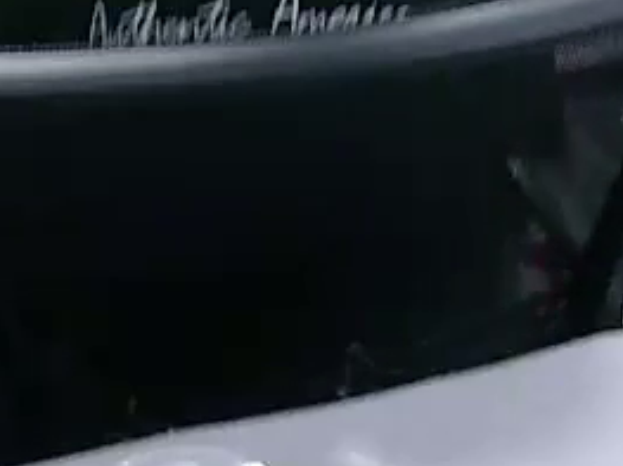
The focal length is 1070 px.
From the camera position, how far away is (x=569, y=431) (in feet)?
1.657

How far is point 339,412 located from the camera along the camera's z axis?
0.524 m

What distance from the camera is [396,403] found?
528 mm

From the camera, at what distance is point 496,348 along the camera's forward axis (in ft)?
2.452

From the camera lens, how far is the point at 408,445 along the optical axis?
504mm
